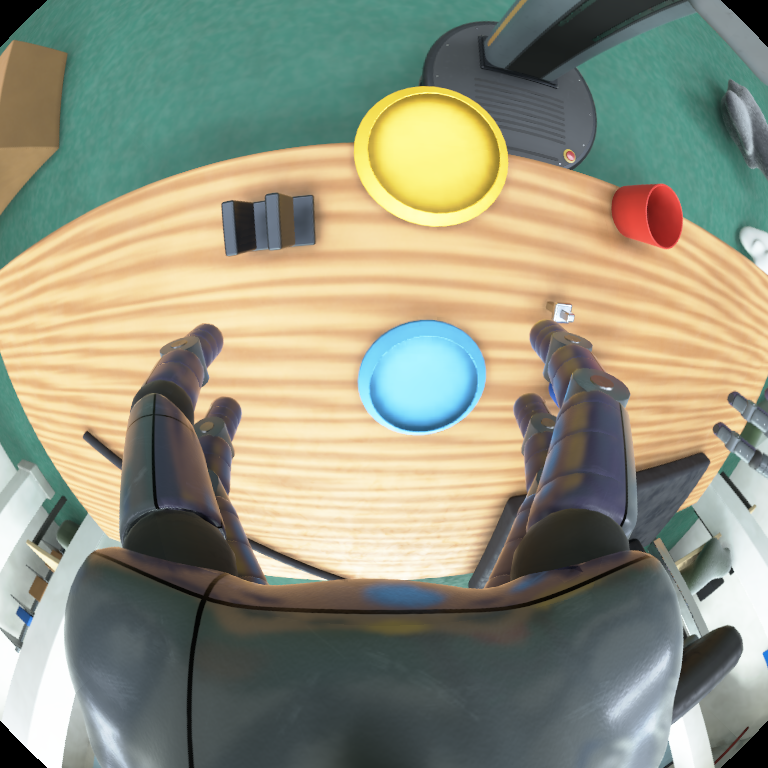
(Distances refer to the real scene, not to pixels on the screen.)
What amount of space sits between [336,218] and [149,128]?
1317mm

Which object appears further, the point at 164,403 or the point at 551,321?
the point at 551,321

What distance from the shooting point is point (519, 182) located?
0.959ft

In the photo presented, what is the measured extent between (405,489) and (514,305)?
36.2 centimetres

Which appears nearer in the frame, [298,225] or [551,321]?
[551,321]

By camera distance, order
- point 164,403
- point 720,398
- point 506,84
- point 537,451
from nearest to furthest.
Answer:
point 164,403 < point 537,451 < point 720,398 < point 506,84

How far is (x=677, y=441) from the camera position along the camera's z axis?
1.776 ft

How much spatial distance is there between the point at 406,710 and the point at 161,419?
0.078m

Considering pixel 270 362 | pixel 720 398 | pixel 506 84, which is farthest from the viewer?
pixel 506 84

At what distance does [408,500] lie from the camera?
1.810ft

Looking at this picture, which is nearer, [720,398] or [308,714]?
[308,714]

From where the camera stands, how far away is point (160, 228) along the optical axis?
0.296m

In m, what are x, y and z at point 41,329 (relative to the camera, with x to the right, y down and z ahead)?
(-0.696, -0.111, 0.335)

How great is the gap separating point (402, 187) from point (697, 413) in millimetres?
873

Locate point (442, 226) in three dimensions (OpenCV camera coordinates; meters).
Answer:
(0.068, -0.184, 0.323)

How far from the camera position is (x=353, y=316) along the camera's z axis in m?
0.376

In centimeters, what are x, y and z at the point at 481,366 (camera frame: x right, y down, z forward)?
(13.2, -2.4, 40.3)

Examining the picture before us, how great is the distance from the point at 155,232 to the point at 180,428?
407 millimetres

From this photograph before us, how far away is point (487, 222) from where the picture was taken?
1.049ft

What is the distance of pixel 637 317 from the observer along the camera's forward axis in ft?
1.242

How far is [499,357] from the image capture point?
410 mm

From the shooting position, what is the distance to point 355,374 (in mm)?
416

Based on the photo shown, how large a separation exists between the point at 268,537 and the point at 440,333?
589 millimetres
